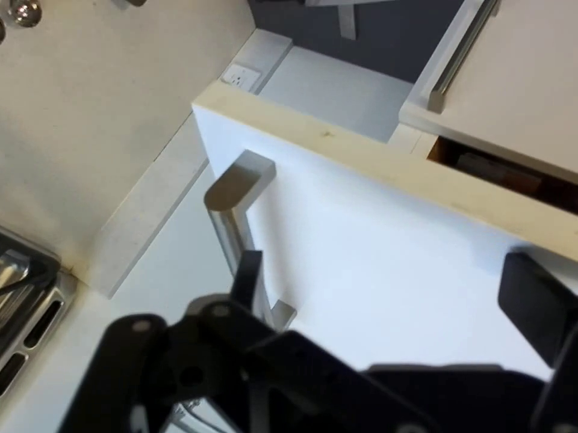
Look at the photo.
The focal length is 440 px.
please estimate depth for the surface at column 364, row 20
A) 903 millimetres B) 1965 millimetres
A
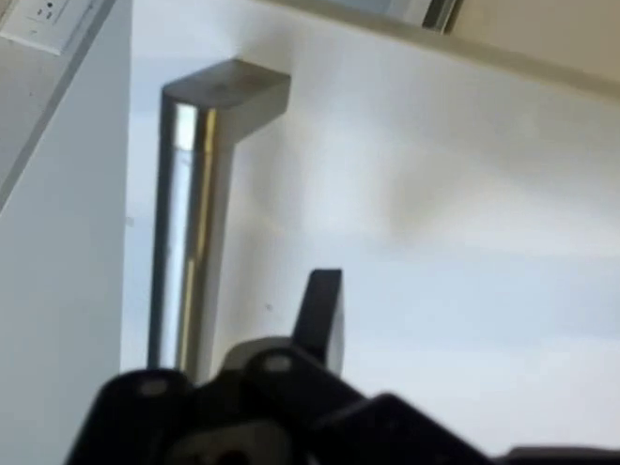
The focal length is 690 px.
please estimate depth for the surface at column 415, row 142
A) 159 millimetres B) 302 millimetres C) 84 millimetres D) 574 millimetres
A
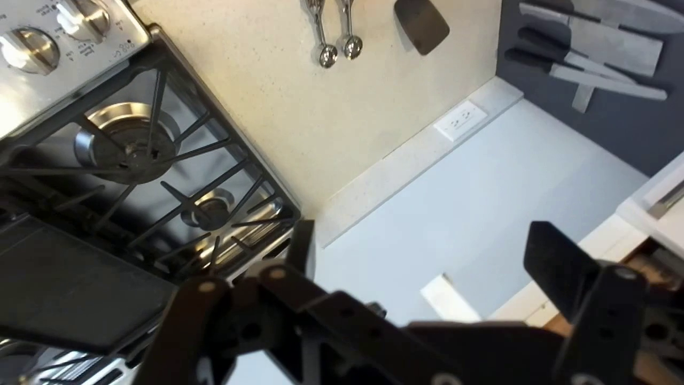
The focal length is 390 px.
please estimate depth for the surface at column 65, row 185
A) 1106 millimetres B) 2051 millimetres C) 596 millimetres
C
